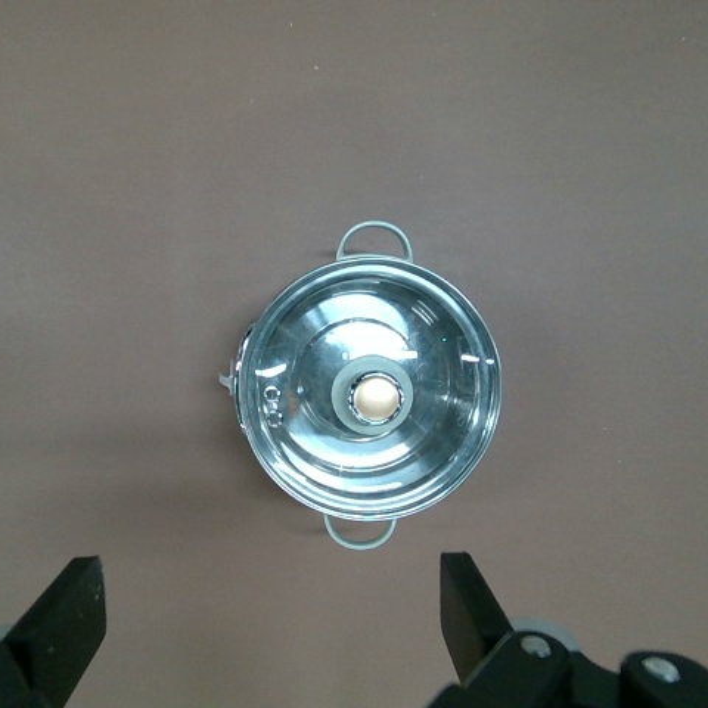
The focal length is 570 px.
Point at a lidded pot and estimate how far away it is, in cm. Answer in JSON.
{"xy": [369, 387], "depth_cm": 48.1}
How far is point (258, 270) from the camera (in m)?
0.645
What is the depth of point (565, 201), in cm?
64.2
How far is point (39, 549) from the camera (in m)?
0.660
